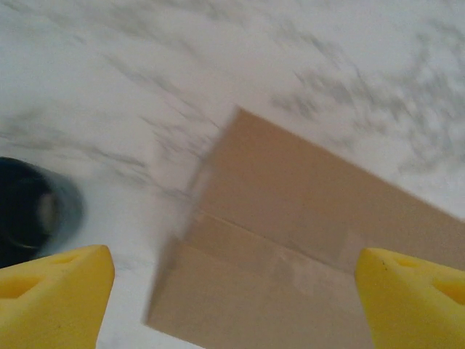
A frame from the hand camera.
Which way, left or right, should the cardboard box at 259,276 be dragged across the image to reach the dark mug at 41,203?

left

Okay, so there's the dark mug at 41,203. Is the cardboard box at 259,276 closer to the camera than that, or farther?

closer

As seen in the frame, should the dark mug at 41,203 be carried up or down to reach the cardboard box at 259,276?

down

